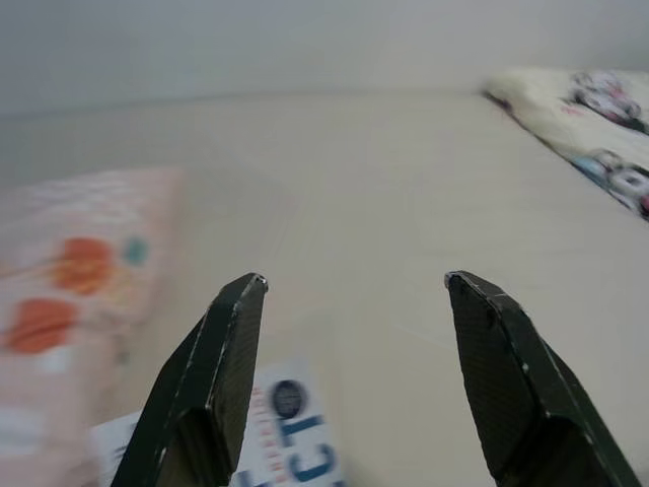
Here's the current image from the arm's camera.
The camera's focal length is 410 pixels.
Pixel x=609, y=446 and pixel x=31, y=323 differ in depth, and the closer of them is pixel x=609, y=446.
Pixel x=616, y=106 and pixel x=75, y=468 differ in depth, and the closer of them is pixel x=75, y=468.
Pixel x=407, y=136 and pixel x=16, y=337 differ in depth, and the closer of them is pixel x=16, y=337.
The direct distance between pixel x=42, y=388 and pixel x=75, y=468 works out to 2.7in.
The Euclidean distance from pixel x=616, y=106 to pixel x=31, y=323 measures 48.4in.
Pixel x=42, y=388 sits 13.0in from the camera.
